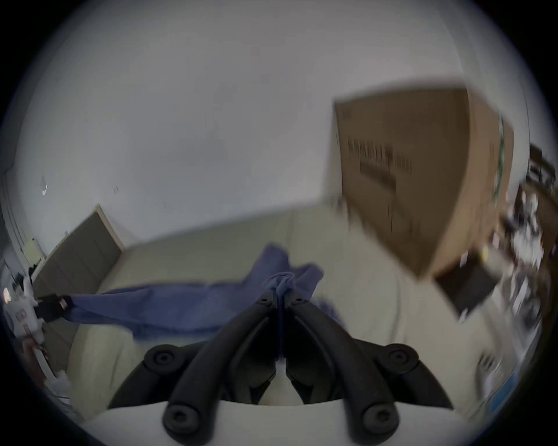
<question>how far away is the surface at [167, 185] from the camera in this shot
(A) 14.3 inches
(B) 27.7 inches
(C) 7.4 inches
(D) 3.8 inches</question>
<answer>B</answer>
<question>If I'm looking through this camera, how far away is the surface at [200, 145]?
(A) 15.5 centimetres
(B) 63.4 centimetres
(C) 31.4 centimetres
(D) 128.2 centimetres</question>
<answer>B</answer>
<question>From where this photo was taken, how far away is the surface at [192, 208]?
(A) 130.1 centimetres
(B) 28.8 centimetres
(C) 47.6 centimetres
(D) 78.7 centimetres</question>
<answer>D</answer>
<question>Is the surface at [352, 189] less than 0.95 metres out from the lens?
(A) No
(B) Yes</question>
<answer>B</answer>
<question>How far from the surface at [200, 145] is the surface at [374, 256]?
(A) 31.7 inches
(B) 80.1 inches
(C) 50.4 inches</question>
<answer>A</answer>
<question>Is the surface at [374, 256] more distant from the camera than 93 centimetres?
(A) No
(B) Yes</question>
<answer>A</answer>
